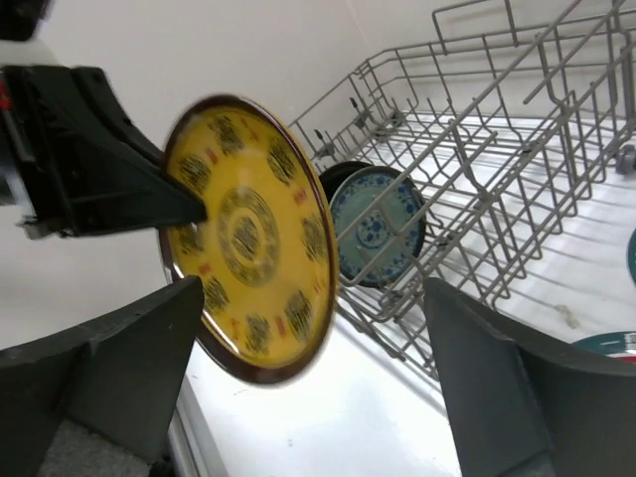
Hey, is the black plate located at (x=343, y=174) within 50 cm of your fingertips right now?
Yep.

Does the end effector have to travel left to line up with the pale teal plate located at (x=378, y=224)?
Nope.

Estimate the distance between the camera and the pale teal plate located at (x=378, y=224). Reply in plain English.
Roughly 48.5 cm.

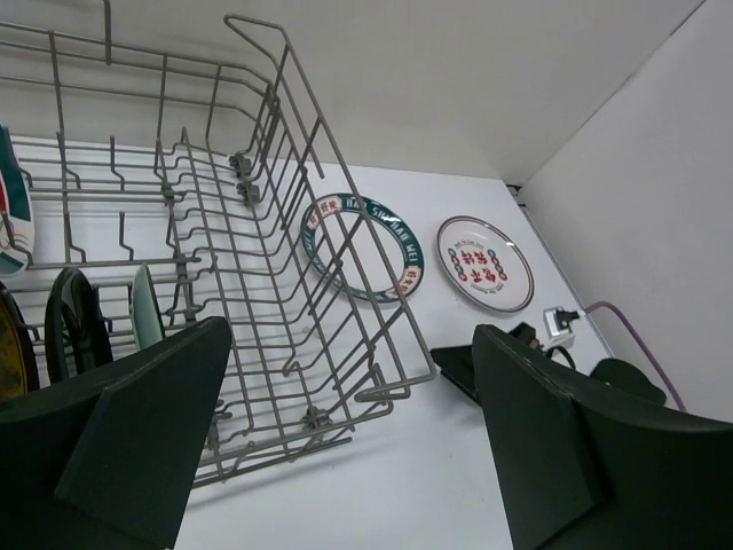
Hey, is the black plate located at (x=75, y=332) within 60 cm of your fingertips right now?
Yep.

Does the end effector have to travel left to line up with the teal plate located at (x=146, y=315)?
Yep.

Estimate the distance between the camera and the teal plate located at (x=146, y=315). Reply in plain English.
Roughly 32.4 cm.

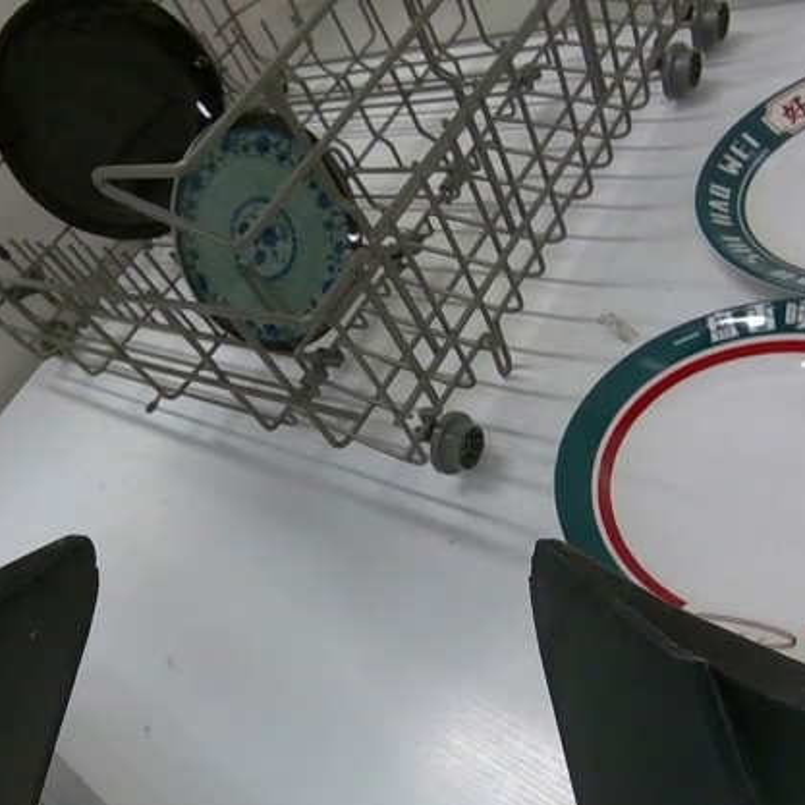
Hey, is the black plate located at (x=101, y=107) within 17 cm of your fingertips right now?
Nope.

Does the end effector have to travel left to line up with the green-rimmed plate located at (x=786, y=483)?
Nope.

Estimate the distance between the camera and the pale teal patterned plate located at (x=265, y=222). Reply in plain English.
Roughly 29.3 cm.

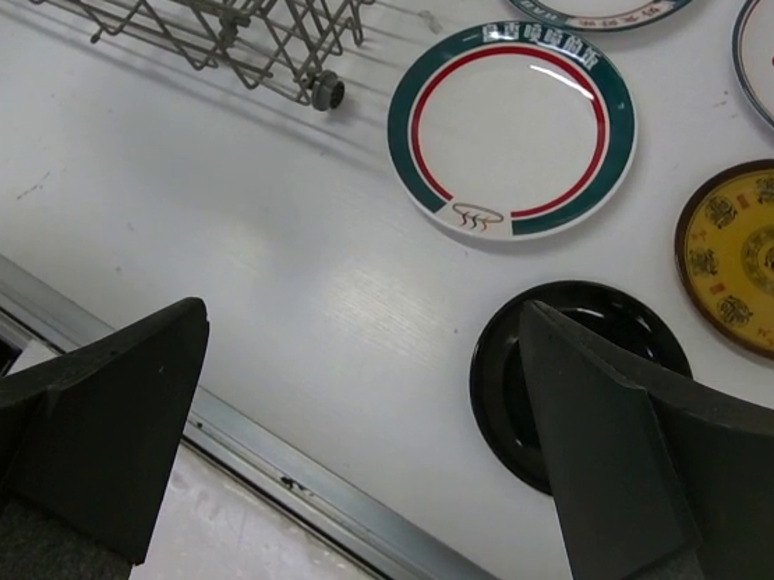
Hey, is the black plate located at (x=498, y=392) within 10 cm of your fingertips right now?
Nope.

